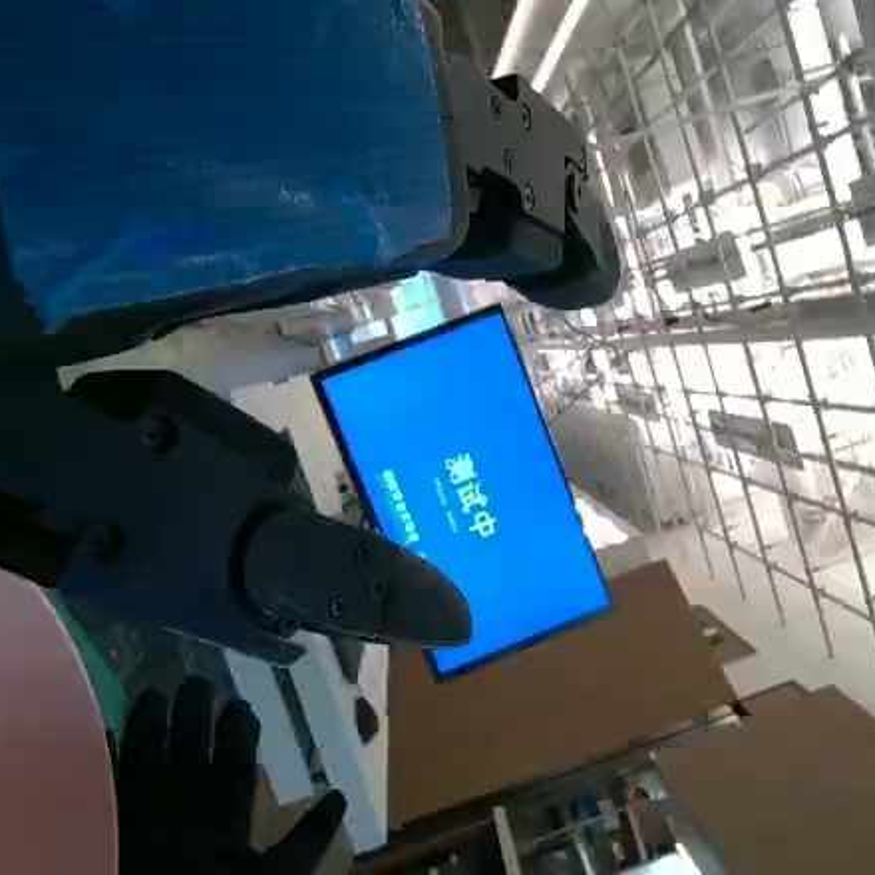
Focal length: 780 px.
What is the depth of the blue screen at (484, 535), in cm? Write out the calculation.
Physical span: about 59.5 cm
Endpoints: (405, 341), (528, 643)
Apparent span = sqrt((528 - 405)^2 + (643 - 341)^2) = 326 px
Depth = focal length * physical span / apparent span = 780 * 59.5 / 326 = 142.4 cm
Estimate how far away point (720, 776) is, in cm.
317.6
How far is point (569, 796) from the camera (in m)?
3.55
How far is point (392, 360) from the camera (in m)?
1.42
